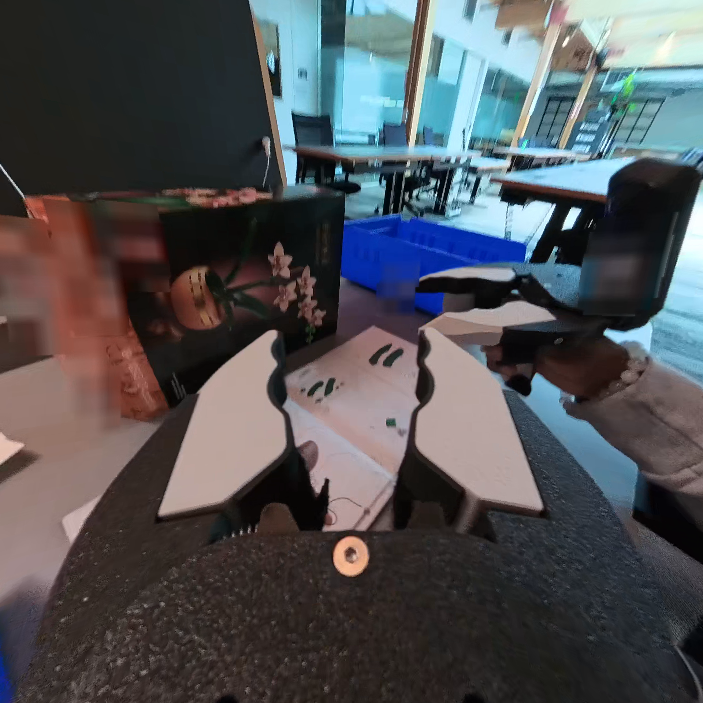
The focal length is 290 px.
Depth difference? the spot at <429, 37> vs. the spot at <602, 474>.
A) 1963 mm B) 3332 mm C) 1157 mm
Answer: B
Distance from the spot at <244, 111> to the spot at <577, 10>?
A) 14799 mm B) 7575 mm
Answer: B
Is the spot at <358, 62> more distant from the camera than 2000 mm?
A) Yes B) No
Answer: A
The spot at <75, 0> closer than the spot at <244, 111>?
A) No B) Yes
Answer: B
